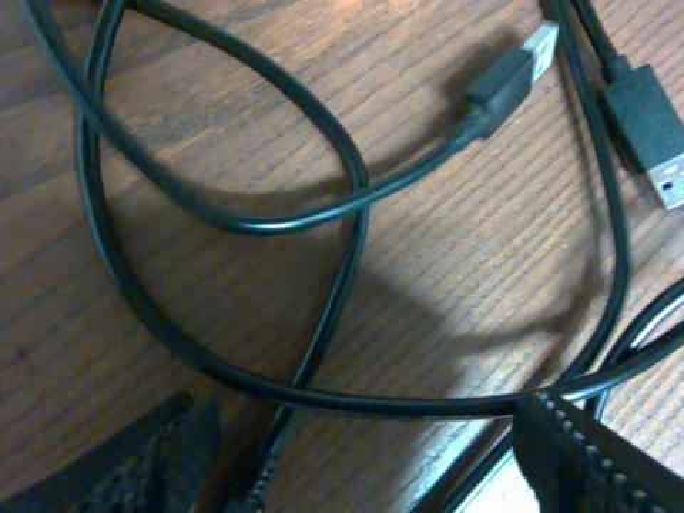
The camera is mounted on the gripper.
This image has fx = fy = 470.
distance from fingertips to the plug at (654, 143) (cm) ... 10.9
